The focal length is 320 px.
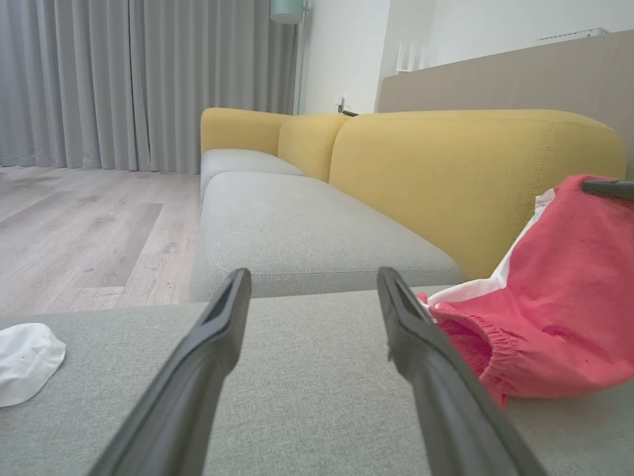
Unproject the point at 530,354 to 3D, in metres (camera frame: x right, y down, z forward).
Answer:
(0.152, 0.083, 0.224)

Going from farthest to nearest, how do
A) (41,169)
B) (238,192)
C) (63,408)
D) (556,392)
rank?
(41,169)
(238,192)
(556,392)
(63,408)

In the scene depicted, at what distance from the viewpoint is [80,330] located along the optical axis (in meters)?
0.30

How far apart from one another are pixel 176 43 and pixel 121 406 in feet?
11.92

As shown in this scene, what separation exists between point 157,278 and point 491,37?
171.2 centimetres

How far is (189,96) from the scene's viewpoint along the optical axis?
321.1 cm

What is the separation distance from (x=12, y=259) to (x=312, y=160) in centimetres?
143.3

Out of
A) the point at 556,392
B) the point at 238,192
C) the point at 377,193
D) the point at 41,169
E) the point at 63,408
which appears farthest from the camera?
the point at 41,169

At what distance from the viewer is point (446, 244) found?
33.17 inches

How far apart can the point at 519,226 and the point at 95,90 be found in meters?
3.60

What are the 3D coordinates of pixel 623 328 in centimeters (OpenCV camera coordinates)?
(26.2, 7.7, 26.7)

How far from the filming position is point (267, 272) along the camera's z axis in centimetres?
56.2

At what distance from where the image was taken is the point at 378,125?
1.26 metres

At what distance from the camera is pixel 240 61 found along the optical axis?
128.72 inches

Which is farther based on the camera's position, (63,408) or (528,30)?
(528,30)

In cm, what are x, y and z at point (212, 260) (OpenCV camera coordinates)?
(-19.3, 4.2, 59.0)

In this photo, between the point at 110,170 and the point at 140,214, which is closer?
the point at 140,214

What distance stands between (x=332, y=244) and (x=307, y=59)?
2.92 metres

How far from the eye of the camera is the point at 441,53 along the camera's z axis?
1.72 metres

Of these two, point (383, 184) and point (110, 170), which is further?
point (110, 170)

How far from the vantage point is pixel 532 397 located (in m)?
0.26

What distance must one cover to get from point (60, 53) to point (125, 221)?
86.94 inches

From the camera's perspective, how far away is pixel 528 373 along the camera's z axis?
0.22m
